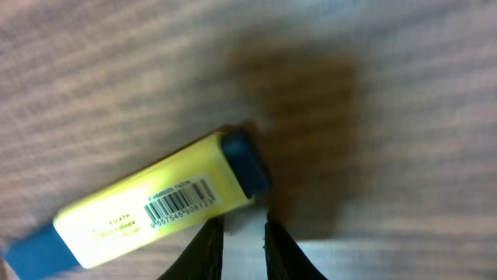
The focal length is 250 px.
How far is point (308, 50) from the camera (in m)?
0.079
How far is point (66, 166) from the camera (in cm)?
10.8
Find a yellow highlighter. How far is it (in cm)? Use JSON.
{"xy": [206, 181], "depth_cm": 8.6}
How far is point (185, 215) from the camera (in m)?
0.091
